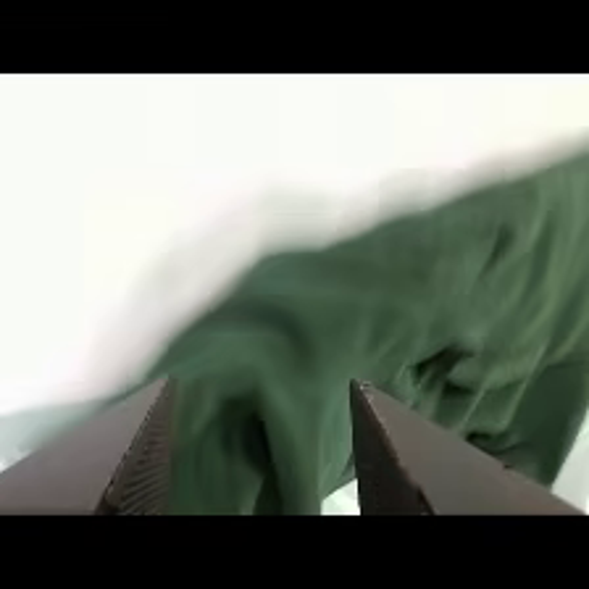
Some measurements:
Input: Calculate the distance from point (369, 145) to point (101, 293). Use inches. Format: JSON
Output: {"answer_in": 5.8}
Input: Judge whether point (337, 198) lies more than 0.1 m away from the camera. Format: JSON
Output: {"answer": true}
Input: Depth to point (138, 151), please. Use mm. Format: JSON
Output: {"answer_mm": 225}
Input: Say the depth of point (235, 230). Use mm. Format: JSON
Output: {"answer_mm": 263}
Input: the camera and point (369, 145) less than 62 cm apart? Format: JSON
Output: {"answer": true}
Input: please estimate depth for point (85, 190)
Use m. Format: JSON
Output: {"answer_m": 0.217}
